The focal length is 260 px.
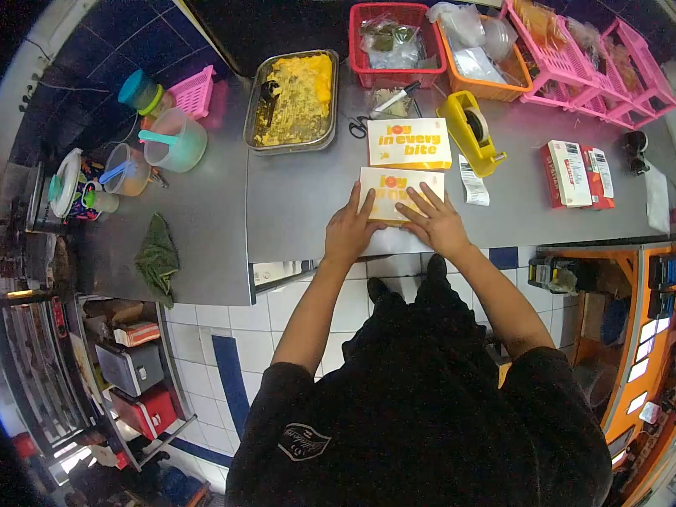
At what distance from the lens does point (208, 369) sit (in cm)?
160.1

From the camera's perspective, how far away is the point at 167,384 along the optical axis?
5.077ft

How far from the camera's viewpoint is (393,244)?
87.1cm

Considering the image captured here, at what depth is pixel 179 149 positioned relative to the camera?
54.3 centimetres

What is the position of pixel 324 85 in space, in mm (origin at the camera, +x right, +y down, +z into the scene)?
(-40, -388, 511)

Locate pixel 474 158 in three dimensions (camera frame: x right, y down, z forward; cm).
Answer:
(30.1, -21.3, 49.6)

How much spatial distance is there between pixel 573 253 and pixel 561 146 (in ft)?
2.603

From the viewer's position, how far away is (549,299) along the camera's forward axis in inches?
48.02

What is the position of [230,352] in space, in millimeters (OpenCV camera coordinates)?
(-732, 654, 1553)

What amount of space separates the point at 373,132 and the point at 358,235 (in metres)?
0.221

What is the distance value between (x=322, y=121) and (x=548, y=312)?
1.698 meters

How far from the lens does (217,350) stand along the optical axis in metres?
1.567

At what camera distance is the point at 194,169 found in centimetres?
63.8

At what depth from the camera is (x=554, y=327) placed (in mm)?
1206

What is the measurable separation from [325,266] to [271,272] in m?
0.662

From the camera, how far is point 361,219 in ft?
1.631

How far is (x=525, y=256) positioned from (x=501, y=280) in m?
1.204
